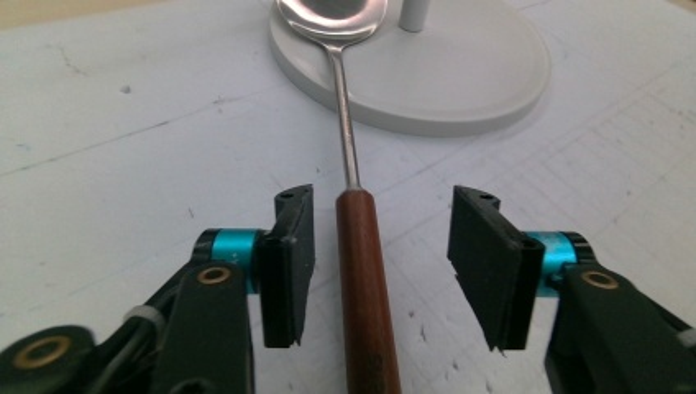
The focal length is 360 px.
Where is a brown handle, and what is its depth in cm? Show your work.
Location: (368, 335)
Edge pixels: (341, 296), (385, 290)
Size in pixels = √((385 - 341)² + (296 - 290)²) = 44 px
True size ≈ 1.7 cm
Distance from the camera = focal length · true size / size in pixels = 360 · 1.7 / 44 = 13.9 cm
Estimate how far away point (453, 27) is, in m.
0.272
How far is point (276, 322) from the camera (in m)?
0.078
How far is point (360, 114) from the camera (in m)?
0.212
